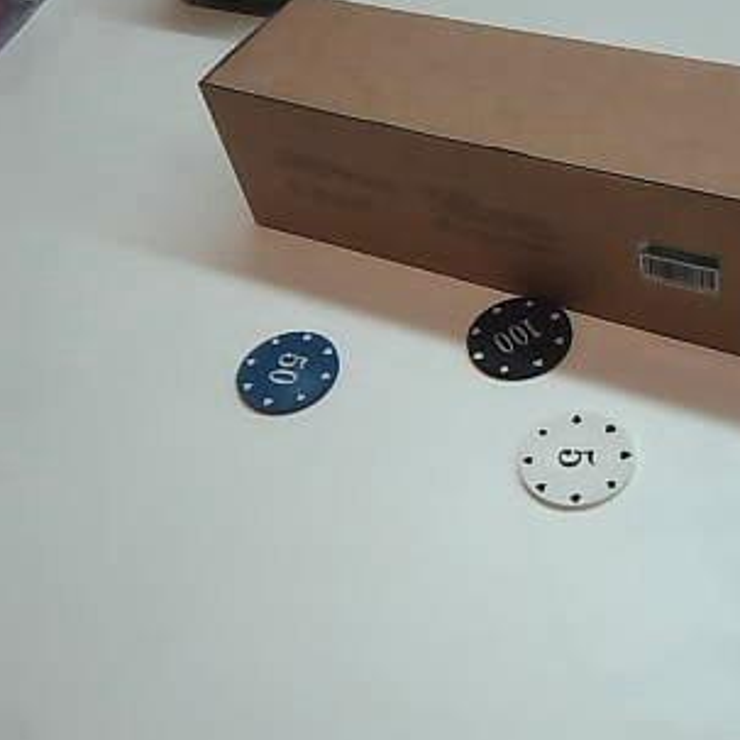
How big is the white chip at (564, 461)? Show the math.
True size ≈ 3.9 cm
Edges: (516, 461), (633, 461)
Size in the image = 633 - 516 = 117 px
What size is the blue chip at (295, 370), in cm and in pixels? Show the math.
True size ≈ 3.9 cm
Edges: (239, 385), (340, 360)
Size in the image = √((340 - 239)² + (385 - 360)²) = 104 px
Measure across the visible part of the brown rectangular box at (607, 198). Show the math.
True size ≈ 9.0 cm
Edges: (578, 307), (647, 53)
Size in the image = √((647 - 578)² + (307 - 53)²) = 263 px
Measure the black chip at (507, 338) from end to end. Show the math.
True size ≈ 3.9 cm
Edges: (467, 338), (572, 338)
Size in the image = 572 - 467 = 105 px
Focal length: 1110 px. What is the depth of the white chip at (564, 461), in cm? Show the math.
Depth = focal length · true size / size in the image = 1110 · 3.9 / 117 = 37.0 cm
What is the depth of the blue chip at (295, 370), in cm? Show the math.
Depth = focal length · true size / size in the image = 1110 · 3.9 / 104 = 41.6 cm
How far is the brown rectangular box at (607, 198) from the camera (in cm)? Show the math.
Depth = focal length · true size / size in the image = 1110 · 9.0 / 263 = 38.0 cm
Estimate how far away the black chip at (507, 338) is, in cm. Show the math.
Depth = focal length · true size / size in the image = 1110 · 3.9 / 105 = 41.2 cm
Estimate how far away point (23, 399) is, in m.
0.43
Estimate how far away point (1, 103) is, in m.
0.56
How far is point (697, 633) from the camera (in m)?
0.32
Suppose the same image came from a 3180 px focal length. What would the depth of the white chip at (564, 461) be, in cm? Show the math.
Depth = focal length · true size / size in the image = 3180 · 3.9 / 117 = 106.0 cm
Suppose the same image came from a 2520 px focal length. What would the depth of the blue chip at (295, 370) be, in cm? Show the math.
Depth = focal length · true size / size in the image = 2520 · 3.9 / 104 = 94.5 cm
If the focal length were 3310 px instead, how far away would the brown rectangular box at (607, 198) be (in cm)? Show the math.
Depth = focal length · true size / size in the image = 3310 · 9.0 / 263 = 113.3 cm
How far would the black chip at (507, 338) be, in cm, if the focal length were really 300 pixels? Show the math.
Depth = focal length · true size / size in the image = 300 · 3.9 / 105 = 11.1 cm
